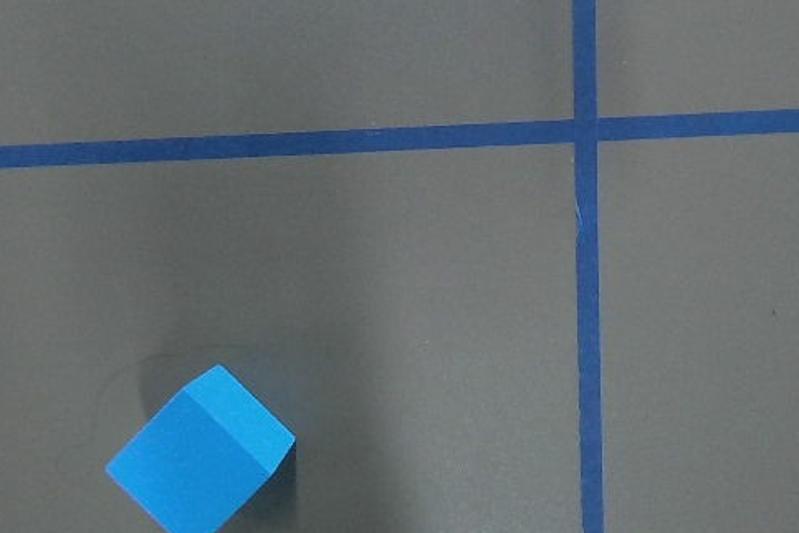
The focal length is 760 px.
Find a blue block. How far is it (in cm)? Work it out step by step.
Location: (214, 444)
Edges: (147, 511), (257, 401)
Size in the image = √((257 − 147)² + (511 − 401)²) = 156 px
Real size ≈ 6.5 cm
Distance from the camera = focal length × real size ÷ size in the image = 760 × 6.5 ÷ 156 = 31.7 cm
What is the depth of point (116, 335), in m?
0.355
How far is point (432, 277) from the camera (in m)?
0.347
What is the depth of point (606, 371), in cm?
34.8
